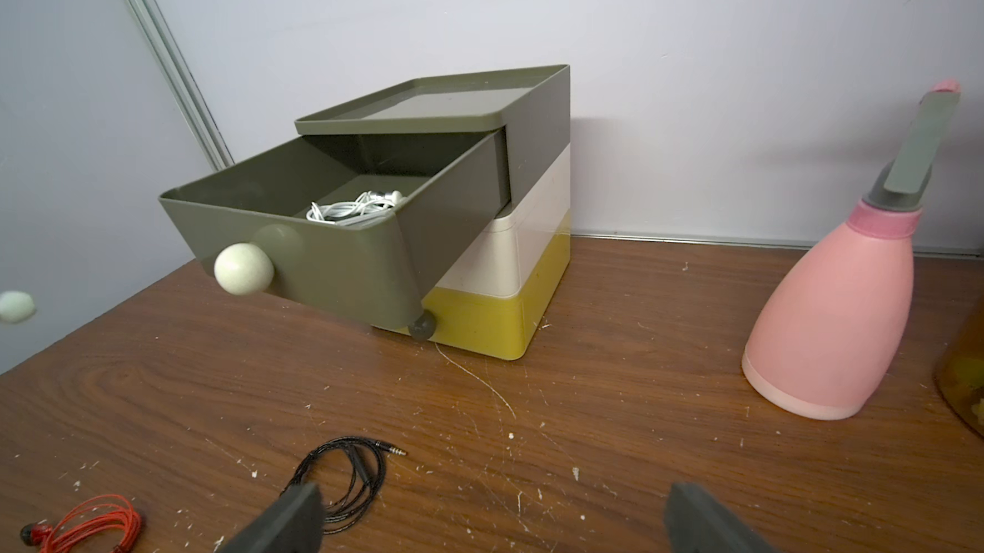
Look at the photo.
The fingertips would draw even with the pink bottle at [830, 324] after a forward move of 159 millimeters.
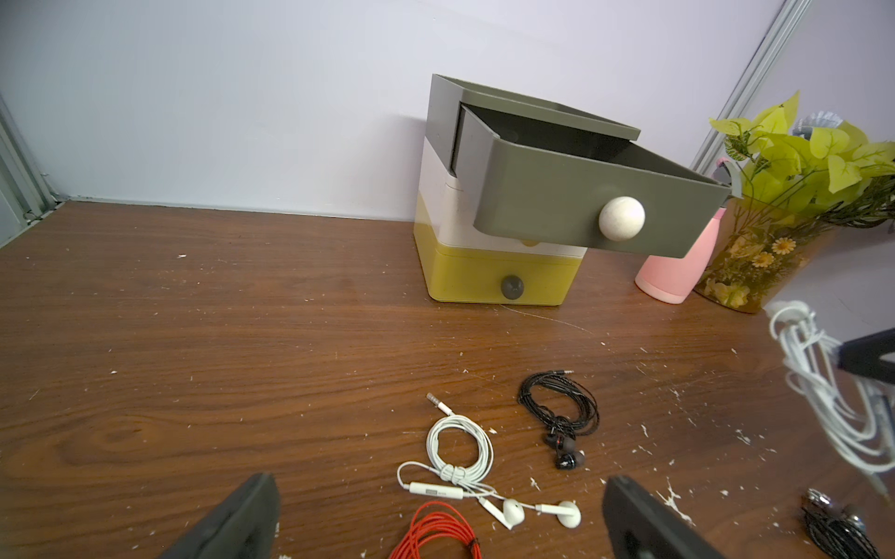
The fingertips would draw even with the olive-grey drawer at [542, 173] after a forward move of 163 millimeters.
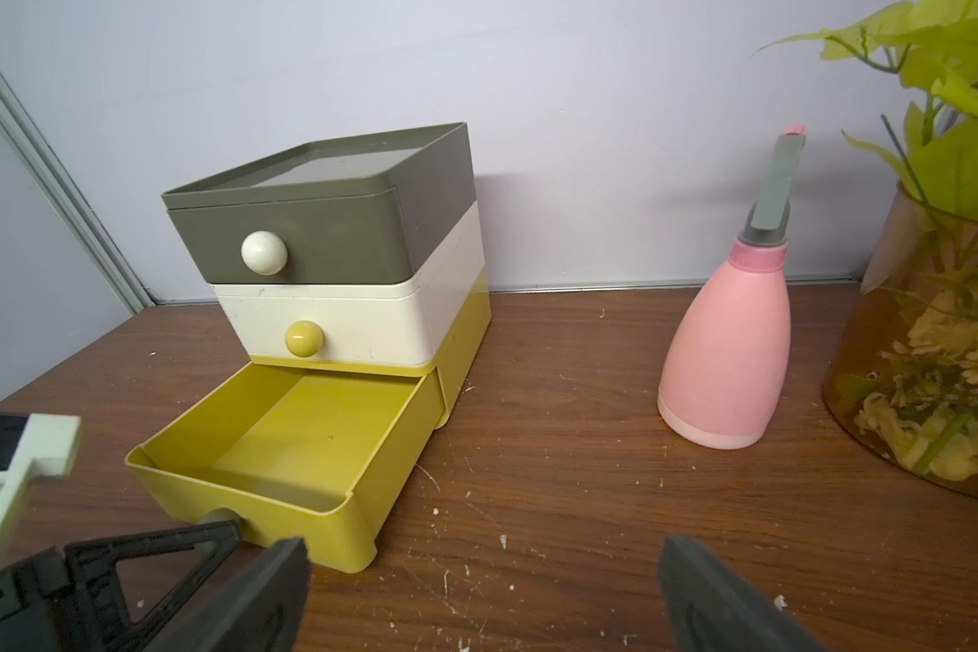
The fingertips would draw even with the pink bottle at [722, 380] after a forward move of 179 millimeters.
